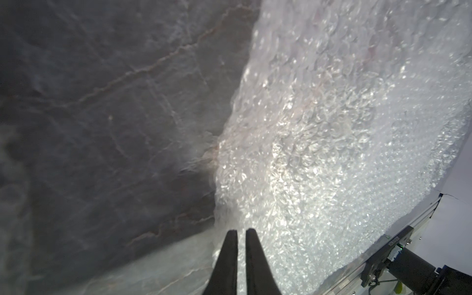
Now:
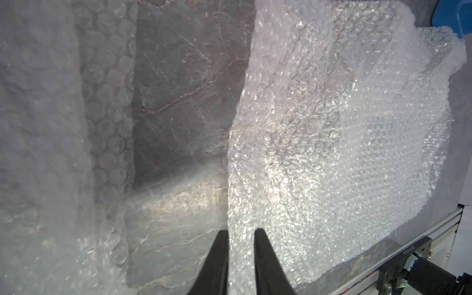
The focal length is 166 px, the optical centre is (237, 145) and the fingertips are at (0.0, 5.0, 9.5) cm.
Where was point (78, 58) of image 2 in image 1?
out of view
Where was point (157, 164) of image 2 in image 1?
[88, 198]
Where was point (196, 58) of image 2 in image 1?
out of view
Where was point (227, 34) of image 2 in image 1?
out of view
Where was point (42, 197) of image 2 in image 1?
out of view
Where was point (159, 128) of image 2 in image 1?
[85, 136]
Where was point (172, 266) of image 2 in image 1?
out of view
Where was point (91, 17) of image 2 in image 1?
out of view
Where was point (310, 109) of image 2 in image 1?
[340, 102]
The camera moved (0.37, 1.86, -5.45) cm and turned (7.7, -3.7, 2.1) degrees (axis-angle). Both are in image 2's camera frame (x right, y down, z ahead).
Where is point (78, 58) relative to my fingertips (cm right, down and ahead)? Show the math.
Match in image 1: out of view, so can't triangulate
Depth ≈ 9.4 cm
Right of the camera ≈ -9.1 cm
Down from the camera ≈ -4.6 cm
From the fingertips = (right, down, depth) − fingertips = (-9.1, -4.6, 9.4) − (0.0, 5.0, 9.5) = (-9.1, -9.6, -0.1) cm
Between the fingers? no
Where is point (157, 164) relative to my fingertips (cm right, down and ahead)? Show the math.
Match in image 1: (88, 198)
Lens distortion: small
Without the rotation = (88, 198) rotated by (-7.7, 3.7, -2.1) degrees = (101, 225)
Disparity in y = 225 − 164 = 61 px
Pixels from centre = 225 − 145 = 80 px
Depth = (focal length × move down − pixels from centre × move ahead) / disparity = (166 × 1.86 − 80 × (-5.45)) / 61 = (308.76 − (-436)) / 61 = 744.76 / 61 = 12.2 cm
Right of the camera = (x − centre x) × depth / focal length = (157 − 237) × 12.2 / 166 = -5.9 cm
Down from the camera = (y − centre y) × depth / focal length = (164 − 145) × 12.2 / 166 = 1.4 cm
From the fingertips = (right, down, depth) − fingertips = (-5.9, 1.4, 12.2) − (0.0, 5.0, 9.5) = (-5.9, -3.6, 2.7) cm
Between the fingers? no
